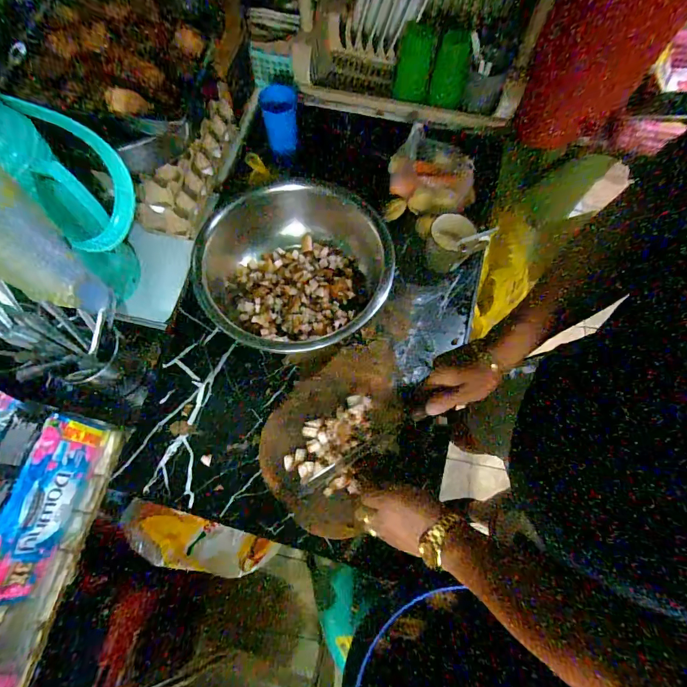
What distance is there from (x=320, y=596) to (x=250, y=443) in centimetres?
39.8

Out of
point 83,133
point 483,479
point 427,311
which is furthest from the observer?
point 483,479

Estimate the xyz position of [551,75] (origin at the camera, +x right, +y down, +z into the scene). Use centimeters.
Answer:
(39.0, -50.2, 76.0)

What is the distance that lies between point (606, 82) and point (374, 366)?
697mm

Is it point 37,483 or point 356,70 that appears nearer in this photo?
point 37,483

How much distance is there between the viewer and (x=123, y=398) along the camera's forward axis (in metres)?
0.643

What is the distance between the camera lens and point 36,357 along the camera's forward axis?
55.5cm

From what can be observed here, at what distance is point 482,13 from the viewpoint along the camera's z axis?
0.808 meters

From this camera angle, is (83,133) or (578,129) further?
(578,129)

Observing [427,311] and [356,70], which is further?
[356,70]

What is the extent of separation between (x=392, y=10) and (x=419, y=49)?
113 mm

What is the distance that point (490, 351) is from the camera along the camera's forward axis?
51.9cm

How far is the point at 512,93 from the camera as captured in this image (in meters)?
0.811

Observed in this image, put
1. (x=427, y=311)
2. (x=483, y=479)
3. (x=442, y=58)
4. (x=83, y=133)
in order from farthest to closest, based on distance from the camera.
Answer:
(x=483, y=479) → (x=442, y=58) → (x=427, y=311) → (x=83, y=133)

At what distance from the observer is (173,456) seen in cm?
67.3

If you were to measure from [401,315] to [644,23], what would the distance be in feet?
2.065

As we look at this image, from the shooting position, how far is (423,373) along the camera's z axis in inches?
29.36

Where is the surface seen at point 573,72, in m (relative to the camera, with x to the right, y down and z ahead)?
(0.427, -0.502, 0.754)

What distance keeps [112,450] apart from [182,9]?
699mm

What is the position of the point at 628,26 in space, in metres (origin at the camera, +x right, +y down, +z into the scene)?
(0.480, -0.533, 0.687)

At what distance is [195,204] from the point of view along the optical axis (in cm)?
71.9

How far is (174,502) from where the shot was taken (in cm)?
64.9

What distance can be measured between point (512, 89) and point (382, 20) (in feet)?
0.976
